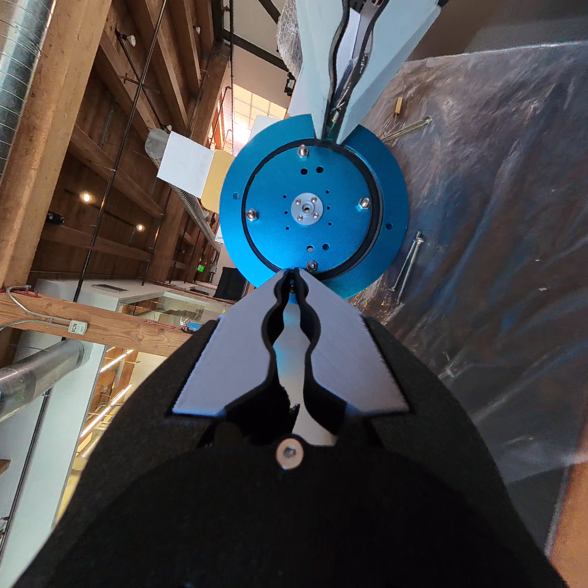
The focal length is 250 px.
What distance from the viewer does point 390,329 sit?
0.471 feet

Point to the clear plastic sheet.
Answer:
[493, 222]

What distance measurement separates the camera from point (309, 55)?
0.394ft

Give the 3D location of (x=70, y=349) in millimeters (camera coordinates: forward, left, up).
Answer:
(3076, 2782, -693)

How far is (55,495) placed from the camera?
356.2cm

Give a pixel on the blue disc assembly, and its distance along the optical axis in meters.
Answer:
(313, 206), 0.154 meters

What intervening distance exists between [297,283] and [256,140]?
0.100 metres

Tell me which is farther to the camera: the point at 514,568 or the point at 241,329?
the point at 241,329

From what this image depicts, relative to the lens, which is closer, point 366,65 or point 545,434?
point 545,434

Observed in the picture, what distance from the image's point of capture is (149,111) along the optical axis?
181.35 inches

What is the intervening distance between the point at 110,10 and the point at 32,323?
402.3 centimetres

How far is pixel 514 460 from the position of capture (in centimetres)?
7.5

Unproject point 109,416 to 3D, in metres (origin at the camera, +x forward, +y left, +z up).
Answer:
(4.308, 3.217, -2.147)

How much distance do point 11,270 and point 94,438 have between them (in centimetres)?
315.7

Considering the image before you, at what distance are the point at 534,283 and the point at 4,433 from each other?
540.9 cm

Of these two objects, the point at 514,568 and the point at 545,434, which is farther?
the point at 545,434

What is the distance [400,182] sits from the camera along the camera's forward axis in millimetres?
148

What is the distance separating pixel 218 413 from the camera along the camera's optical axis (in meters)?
0.063

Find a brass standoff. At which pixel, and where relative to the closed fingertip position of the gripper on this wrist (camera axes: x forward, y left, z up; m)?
(397, 106), offset (0.056, -0.088, 0.144)

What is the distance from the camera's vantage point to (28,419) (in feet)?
10.943
